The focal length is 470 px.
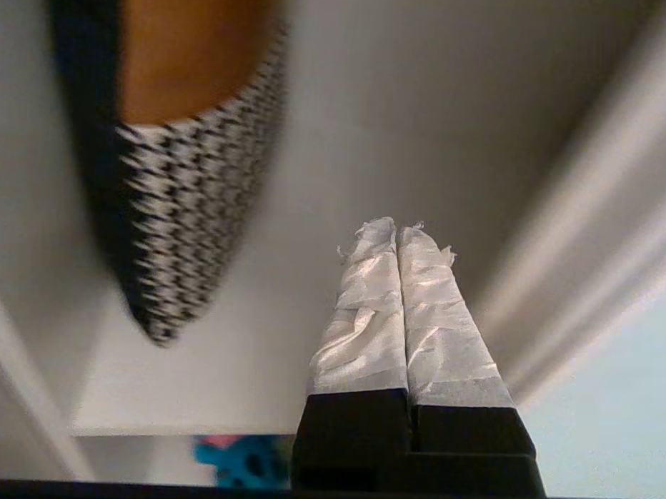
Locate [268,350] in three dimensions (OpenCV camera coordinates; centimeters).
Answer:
(-6.1, 9.6, 44.0)

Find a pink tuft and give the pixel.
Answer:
(223, 440)

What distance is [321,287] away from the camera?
50.5cm

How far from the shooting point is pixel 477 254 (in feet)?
1.920

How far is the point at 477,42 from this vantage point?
0.649 meters

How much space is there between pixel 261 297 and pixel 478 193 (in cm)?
38.3

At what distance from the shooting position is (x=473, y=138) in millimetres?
772

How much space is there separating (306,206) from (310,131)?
185 mm

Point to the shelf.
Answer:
(233,378)

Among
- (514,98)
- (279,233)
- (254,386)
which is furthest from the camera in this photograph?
(514,98)

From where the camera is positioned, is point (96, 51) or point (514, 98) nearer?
point (96, 51)

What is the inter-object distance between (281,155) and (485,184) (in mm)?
316

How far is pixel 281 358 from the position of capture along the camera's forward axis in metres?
0.436

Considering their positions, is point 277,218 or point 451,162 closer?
point 277,218

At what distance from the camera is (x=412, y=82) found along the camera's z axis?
695 mm

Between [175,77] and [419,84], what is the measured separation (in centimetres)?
48.8

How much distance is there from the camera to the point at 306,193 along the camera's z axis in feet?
2.024

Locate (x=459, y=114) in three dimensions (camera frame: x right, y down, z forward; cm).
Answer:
(20.1, -21.5, 73.5)

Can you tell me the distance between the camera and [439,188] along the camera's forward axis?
68.4 centimetres
